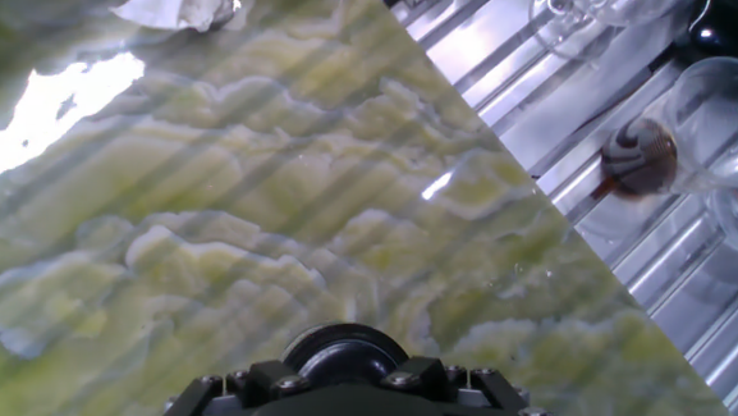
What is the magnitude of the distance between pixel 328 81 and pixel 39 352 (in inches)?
9.64

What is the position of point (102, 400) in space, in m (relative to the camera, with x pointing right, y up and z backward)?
(-0.157, -0.113, -0.339)

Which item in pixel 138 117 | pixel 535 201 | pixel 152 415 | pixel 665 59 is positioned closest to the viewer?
pixel 152 415

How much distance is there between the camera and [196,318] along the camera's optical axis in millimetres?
354

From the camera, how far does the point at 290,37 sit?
39.3 centimetres

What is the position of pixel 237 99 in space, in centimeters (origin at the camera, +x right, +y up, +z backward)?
(-8.7, 7.2, -38.1)

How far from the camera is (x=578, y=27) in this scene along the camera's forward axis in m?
0.43

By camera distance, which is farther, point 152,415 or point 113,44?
point 113,44

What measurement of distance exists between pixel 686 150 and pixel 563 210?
8.3 centimetres

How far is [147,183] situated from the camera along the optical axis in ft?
1.19

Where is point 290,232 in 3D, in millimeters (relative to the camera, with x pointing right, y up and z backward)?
(-50, -16, -371)

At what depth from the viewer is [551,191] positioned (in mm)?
404

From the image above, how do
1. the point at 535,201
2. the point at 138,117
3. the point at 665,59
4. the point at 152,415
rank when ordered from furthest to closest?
1. the point at 665,59
2. the point at 535,201
3. the point at 138,117
4. the point at 152,415

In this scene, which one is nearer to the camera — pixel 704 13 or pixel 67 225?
pixel 67 225

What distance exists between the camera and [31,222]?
0.35 metres

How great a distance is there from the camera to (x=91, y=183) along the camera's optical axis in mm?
358

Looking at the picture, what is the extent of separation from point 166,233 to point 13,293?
0.09 meters

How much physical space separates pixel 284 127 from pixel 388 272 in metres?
0.12

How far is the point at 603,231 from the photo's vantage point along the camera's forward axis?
0.41 meters

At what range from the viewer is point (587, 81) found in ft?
1.39

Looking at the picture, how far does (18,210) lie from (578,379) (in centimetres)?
36.9

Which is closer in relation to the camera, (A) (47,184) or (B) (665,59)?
(A) (47,184)

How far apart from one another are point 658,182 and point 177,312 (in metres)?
0.32
